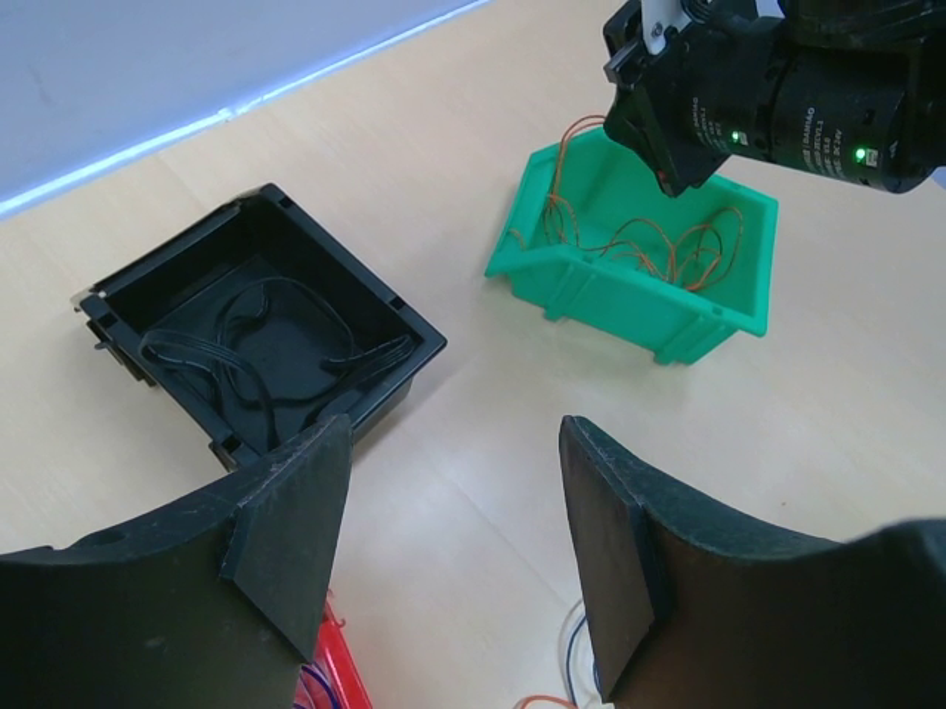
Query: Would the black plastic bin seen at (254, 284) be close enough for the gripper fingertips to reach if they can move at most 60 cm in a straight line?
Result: yep
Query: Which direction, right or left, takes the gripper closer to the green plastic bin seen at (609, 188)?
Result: right
